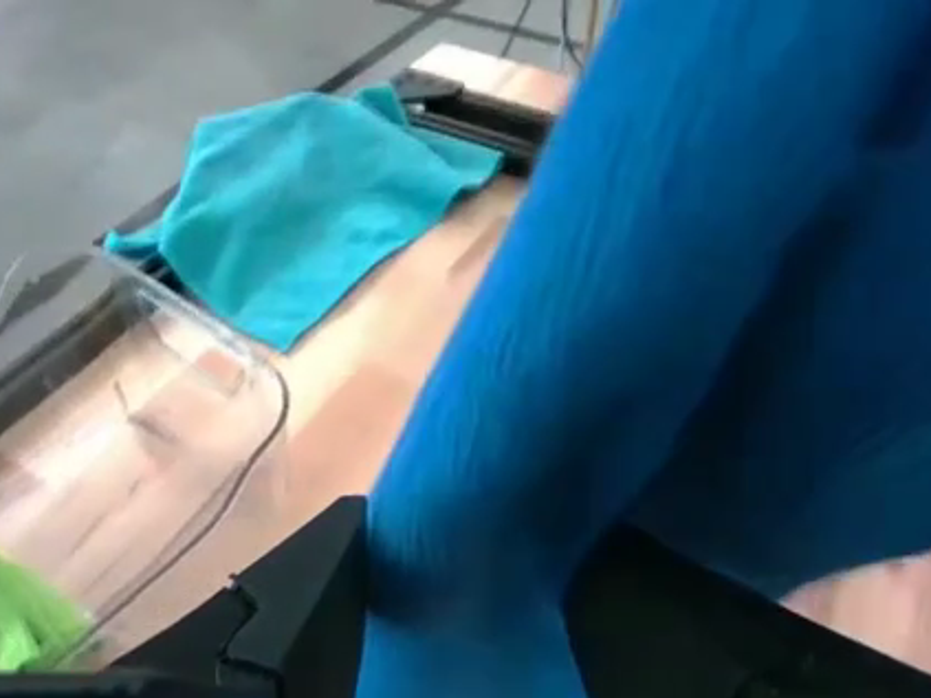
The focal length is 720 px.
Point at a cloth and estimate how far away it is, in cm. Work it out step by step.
Location: (320, 183)
Edges: (229, 114), (364, 274)
Size in pixels = √((364 − 229)² + (274 − 114)²) = 209 px
Physical size ≈ 15.2 cm
Depth = focal length × physical size ÷ size in pixels = 720 × 15.2 ÷ 209 = 52.4 cm
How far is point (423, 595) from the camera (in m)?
0.095
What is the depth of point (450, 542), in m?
0.089
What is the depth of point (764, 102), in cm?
6.1
